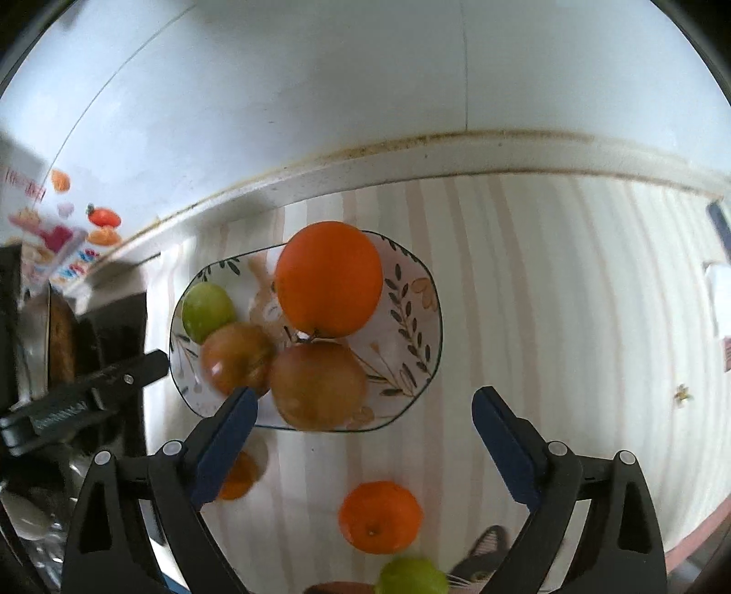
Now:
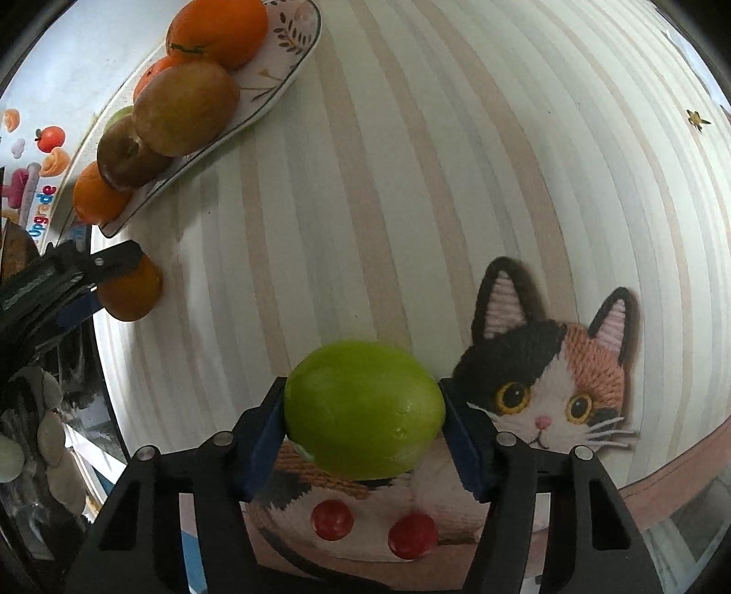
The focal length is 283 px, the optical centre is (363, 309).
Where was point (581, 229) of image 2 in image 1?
hidden
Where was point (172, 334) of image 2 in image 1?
[262, 507]
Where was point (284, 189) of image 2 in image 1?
[382, 466]
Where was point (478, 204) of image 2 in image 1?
[494, 500]
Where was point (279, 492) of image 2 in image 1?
out of view
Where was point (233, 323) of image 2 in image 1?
[327, 524]
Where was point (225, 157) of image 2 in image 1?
hidden
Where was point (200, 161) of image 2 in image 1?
hidden
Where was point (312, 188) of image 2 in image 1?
[402, 473]
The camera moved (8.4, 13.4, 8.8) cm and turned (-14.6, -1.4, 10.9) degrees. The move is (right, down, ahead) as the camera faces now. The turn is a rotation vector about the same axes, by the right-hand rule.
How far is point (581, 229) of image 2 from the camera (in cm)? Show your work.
Same point in image 1: hidden, so can't triangulate
Depth ≈ 10.0 cm
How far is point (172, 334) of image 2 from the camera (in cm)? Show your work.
Same point in image 1: (262, 507)
Lens distortion: too large to triangulate
Depth ≈ 18.0 cm
